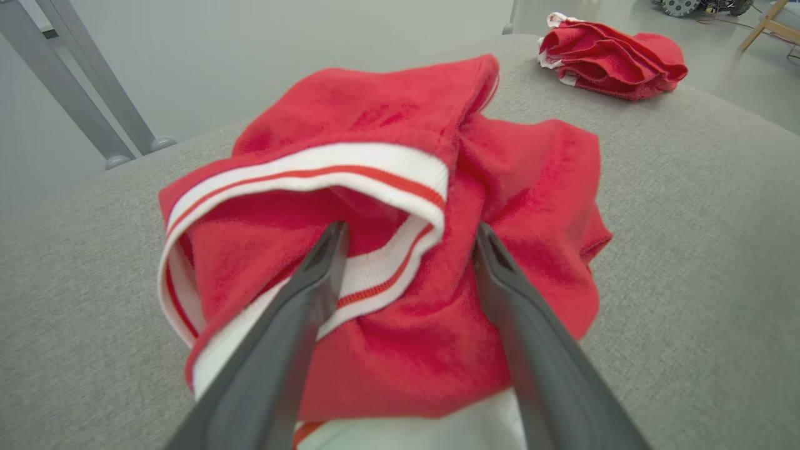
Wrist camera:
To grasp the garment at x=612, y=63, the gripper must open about 0.063 meters.
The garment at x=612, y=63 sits 0.306 meters from the camera.
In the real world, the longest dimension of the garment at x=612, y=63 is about 0.146 meters.
